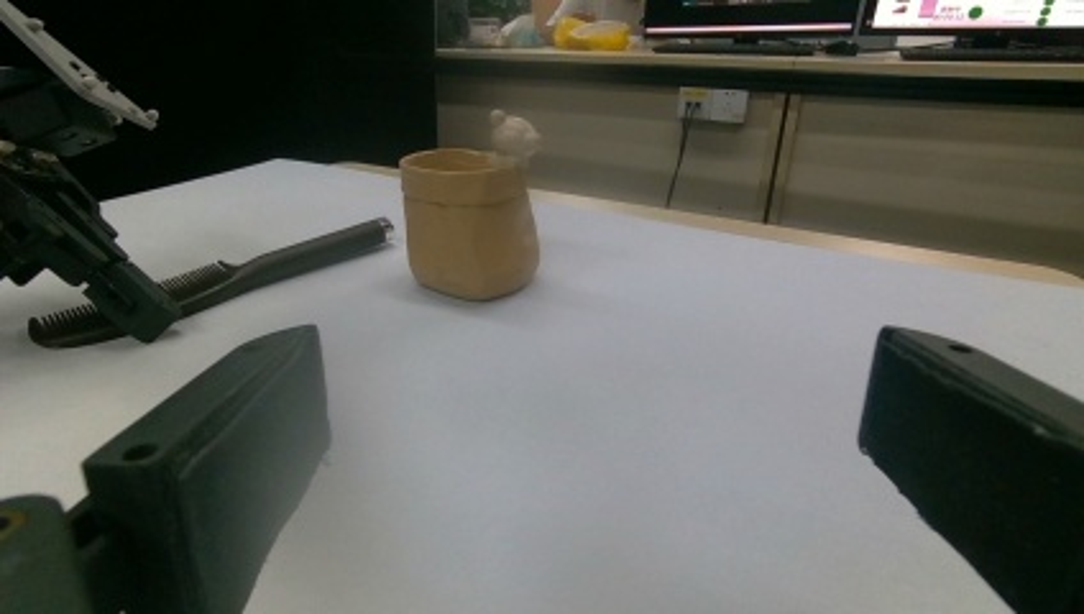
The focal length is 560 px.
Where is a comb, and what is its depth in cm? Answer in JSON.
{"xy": [277, 262], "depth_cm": 36.5}
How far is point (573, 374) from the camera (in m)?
0.27
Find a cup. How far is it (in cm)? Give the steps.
Position in the image: (471, 223)
Opposite edges: (405, 205), (530, 205)
Size in pixels = 530 - 405 = 125 px
Physical size ≈ 7.5 cm
Depth = focal length · physical size / size in pixels = 560 · 7.5 / 125 = 33.6 cm
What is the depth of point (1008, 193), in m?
1.22
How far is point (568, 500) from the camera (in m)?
0.20
